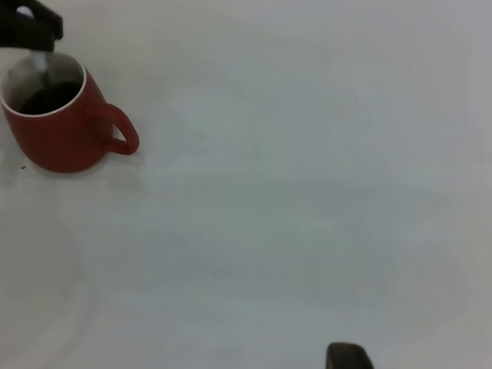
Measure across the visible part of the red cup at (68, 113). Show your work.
True span ≈ 10.0 cm
Edges: (24, 152), (98, 88)
Apparent span = √((98 - 24)² + (152 - 88)²) = 98 px
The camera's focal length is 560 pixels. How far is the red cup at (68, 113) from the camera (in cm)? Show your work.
Depth = focal length × true span / apparent span = 560 × 10.0 / 98 = 57.1 cm
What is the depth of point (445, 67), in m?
0.625
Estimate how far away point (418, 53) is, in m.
0.637
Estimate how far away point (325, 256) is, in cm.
52.0
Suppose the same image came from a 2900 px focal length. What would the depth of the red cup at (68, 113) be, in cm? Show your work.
Depth = focal length × true span / apparent span = 2900 × 10.0 / 98 = 295.9 cm
